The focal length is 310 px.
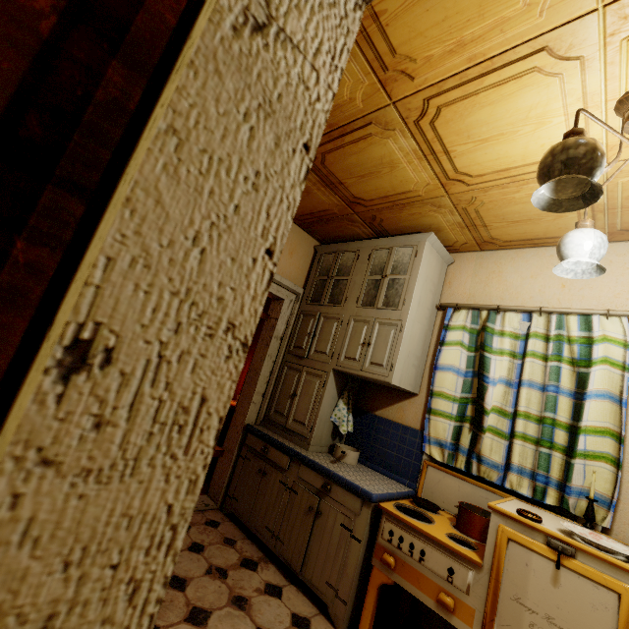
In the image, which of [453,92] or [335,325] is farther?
[335,325]

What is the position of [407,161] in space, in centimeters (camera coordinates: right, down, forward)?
(61, -101, 207)

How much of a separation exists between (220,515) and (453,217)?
3.27 meters

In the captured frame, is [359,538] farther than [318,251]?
No

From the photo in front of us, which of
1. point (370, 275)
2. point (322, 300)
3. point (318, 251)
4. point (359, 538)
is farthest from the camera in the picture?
point (318, 251)

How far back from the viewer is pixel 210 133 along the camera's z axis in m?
0.42

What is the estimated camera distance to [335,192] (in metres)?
2.63

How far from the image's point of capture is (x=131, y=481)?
1.24ft

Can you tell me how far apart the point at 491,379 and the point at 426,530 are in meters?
1.13

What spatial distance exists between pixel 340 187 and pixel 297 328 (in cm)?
147

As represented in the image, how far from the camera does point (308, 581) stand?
215 centimetres

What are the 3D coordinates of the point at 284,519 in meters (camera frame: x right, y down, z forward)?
(-0.23, 1.59, 2.44)

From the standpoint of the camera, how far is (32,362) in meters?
0.37

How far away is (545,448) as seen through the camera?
202cm

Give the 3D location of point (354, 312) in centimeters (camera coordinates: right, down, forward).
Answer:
(37, -2, 291)

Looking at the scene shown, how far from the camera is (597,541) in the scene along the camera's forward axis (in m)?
1.53

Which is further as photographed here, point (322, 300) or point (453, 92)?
point (322, 300)

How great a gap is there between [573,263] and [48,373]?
211cm

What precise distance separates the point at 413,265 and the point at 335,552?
219 cm

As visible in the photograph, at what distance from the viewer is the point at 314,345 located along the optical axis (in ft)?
10.2

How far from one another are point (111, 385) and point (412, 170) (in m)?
2.25

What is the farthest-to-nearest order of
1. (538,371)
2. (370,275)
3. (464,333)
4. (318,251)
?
(318,251) → (370,275) → (464,333) → (538,371)

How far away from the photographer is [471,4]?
1207 millimetres
